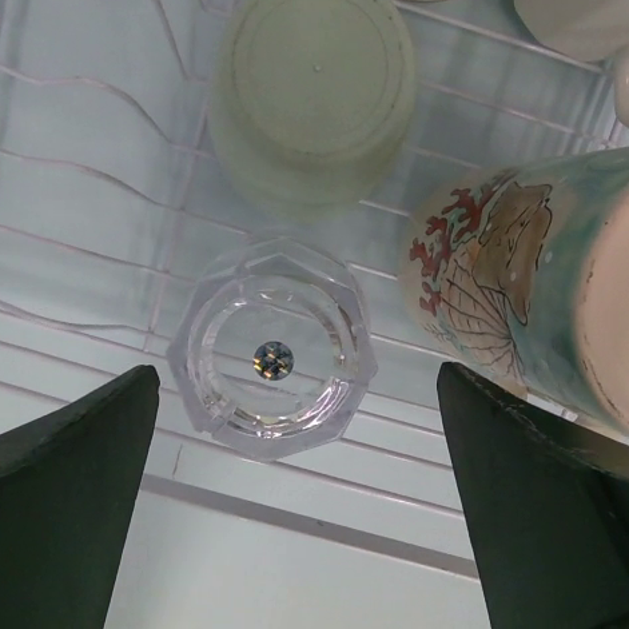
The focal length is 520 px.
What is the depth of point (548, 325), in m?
0.127
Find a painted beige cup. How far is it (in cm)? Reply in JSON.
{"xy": [565, 289], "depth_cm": 11.9}
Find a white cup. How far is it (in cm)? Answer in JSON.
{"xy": [612, 18], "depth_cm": 20.2}
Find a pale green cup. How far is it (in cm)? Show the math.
Position in the image: (314, 88)
Edge pixels: (210, 102), (413, 102)
Apparent size = 413 - 210 = 203 px
Physical size ≈ 5.7 cm
Depth = focal length · physical size / apparent size = 520 · 5.7 / 203 = 14.6 cm
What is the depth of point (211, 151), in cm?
26.0
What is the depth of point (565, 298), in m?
0.119
